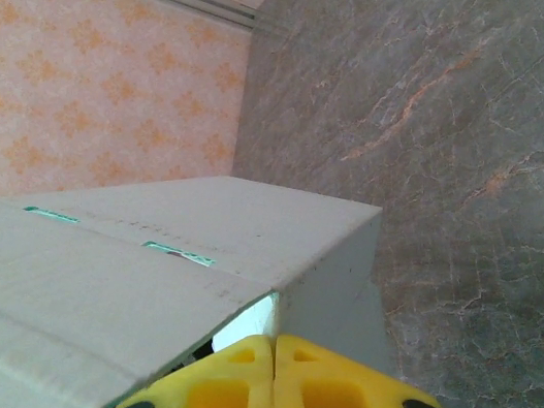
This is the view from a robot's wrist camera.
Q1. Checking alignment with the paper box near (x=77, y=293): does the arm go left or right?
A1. Left

